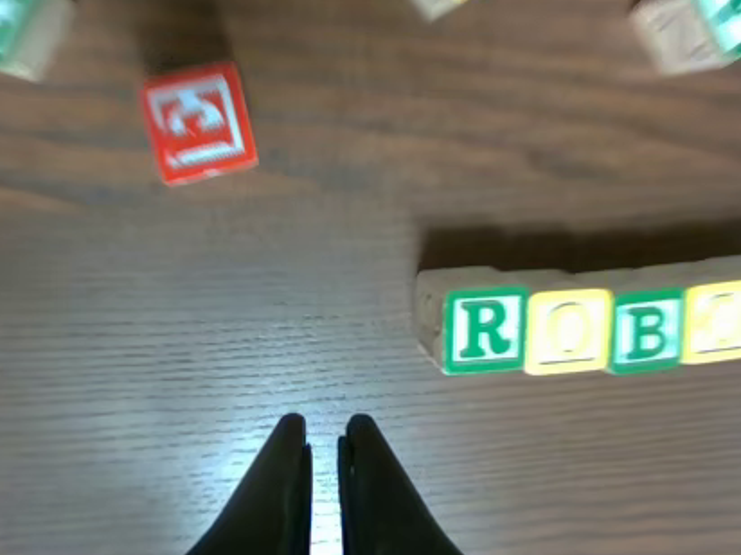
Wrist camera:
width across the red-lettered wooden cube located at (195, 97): 3 centimetres
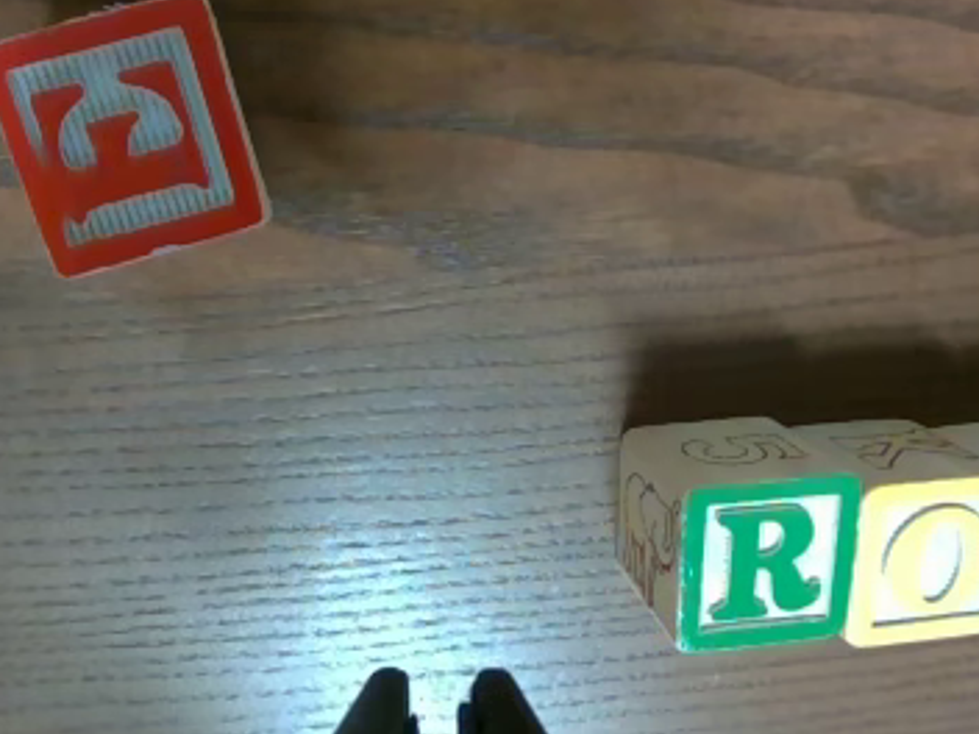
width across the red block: 3 centimetres
